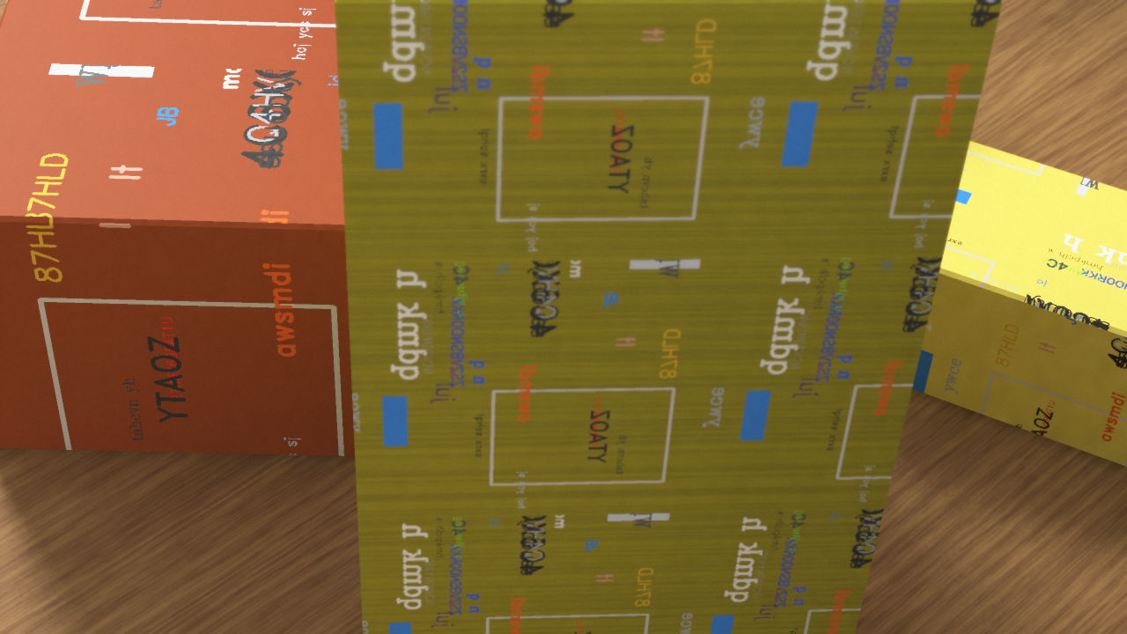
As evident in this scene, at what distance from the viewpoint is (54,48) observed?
0.41 meters

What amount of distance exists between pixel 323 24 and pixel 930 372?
148 millimetres

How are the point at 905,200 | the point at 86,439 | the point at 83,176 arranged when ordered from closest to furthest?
1. the point at 905,200
2. the point at 83,176
3. the point at 86,439

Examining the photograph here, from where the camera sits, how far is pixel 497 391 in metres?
0.30

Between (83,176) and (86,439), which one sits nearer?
(83,176)

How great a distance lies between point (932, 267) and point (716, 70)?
4.9 centimetres

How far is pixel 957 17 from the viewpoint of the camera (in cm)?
25.5

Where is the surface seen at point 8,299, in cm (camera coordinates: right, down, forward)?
(-10.6, -0.3, 38.3)

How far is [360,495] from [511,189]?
0.216 feet

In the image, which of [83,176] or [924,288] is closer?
[924,288]

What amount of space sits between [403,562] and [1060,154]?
243 millimetres

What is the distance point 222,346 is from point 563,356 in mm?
119

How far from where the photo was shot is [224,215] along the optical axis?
14.63 inches

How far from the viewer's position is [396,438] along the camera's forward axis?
0.995 ft

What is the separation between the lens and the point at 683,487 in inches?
12.40

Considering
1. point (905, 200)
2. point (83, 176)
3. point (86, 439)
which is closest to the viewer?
point (905, 200)

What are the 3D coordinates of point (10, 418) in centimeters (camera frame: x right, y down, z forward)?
(-11.2, 2.1, 40.5)

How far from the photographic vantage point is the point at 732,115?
10.39 inches

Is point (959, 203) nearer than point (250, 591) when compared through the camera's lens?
No

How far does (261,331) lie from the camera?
38.9cm

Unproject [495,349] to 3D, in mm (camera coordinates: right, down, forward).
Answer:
(-10, 5, 291)

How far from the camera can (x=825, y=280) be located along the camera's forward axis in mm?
286

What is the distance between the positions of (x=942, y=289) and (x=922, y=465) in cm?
3.8
